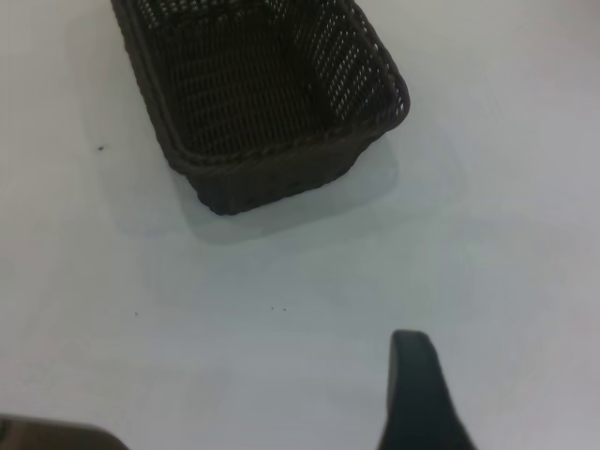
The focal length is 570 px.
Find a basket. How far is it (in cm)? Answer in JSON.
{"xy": [273, 183], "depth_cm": 45.3}
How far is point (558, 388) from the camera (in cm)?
42.9
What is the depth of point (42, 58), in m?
0.585
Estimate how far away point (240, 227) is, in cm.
49.3
